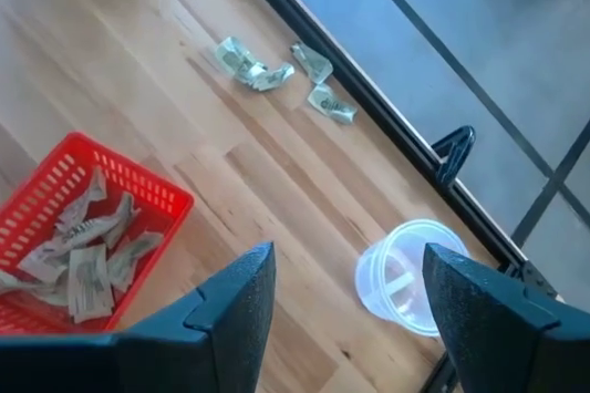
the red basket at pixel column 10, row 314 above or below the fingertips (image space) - below
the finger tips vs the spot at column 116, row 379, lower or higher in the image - higher
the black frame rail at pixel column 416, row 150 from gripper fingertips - 0.381 meters
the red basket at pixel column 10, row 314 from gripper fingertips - 0.308 meters
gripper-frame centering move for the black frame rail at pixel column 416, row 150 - right by 0.111 meters, down by 0.054 meters
